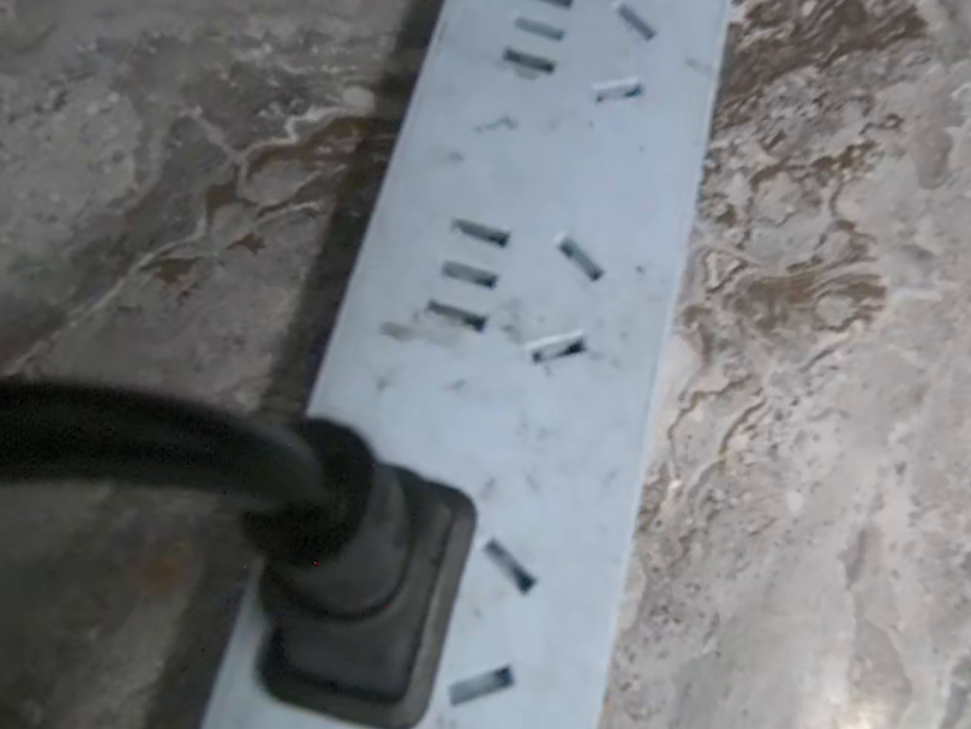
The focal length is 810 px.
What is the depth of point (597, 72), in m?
0.128
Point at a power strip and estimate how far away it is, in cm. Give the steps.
Location: (490, 372)
Endpoints: (346, 296), (657, 366)
Span in pixels = √((657 - 346)² + (366 - 296)²) = 319 px
Actual span ≈ 4.4 cm
Depth = focal length × actual span / span in pixels = 810 × 4.4 / 319 = 11.2 cm
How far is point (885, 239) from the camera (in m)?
0.154
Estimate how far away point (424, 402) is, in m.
0.107
